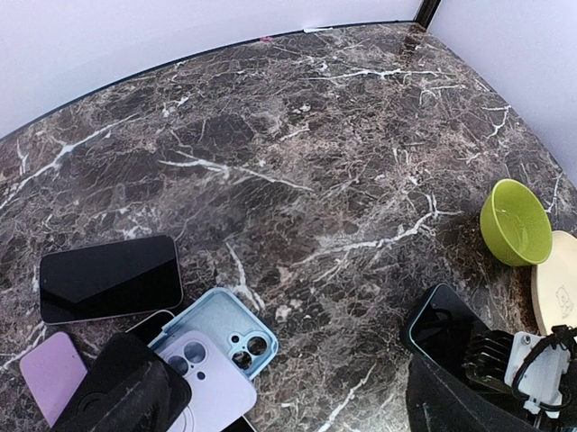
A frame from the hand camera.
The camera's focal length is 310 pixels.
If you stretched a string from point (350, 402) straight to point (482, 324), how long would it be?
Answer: 16.2 cm or so.
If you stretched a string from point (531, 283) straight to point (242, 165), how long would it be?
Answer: 38.5 cm or so.
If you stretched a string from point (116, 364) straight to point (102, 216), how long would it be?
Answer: 15.8 cm or so.
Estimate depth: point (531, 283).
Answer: I'd estimate 29.5 cm.
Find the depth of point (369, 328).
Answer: Around 26.6 cm.
